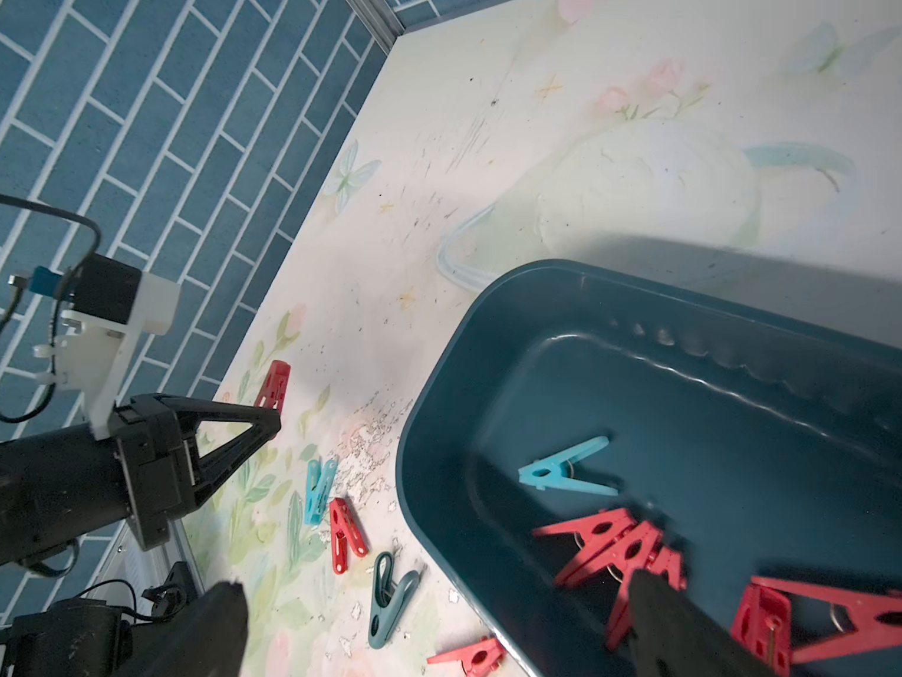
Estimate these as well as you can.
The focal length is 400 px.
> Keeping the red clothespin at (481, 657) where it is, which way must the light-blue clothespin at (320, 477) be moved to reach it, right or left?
Right
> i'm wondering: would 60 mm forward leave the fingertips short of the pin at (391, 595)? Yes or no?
Yes
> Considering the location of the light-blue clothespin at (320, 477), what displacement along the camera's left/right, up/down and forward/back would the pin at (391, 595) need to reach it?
Left by 73 mm; up by 58 mm; forward by 84 mm
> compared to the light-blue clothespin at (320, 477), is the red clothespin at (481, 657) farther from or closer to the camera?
Closer
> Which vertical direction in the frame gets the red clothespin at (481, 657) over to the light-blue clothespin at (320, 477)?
Up
